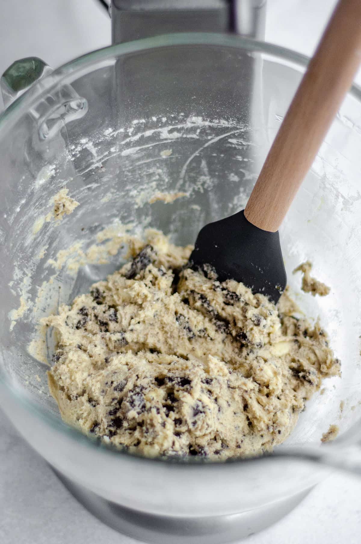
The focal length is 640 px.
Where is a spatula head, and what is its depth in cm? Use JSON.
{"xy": [241, 254], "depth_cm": 40.0}
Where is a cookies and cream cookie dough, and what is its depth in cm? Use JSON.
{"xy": [184, 359], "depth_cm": 39.4}
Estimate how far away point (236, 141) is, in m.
0.429
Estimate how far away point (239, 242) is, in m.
0.398
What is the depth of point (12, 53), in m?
0.524
